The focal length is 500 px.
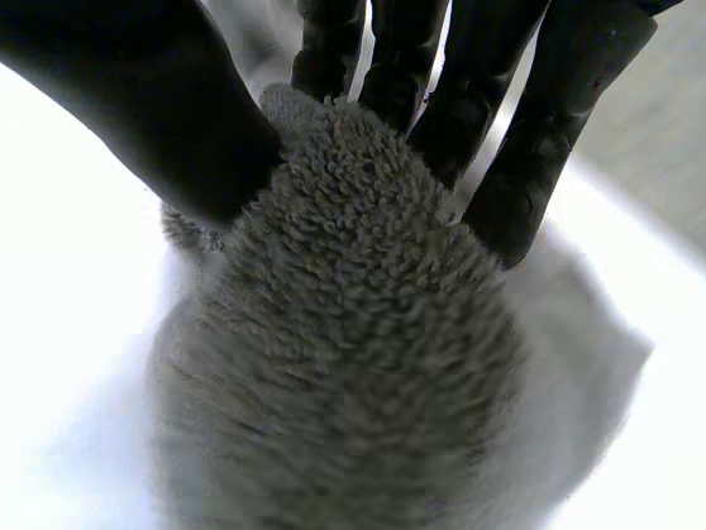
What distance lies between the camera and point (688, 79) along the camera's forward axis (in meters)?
0.599

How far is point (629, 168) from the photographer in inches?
25.45

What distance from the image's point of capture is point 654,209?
2.012 feet

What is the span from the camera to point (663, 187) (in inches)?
24.01

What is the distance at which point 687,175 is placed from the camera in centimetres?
58.9
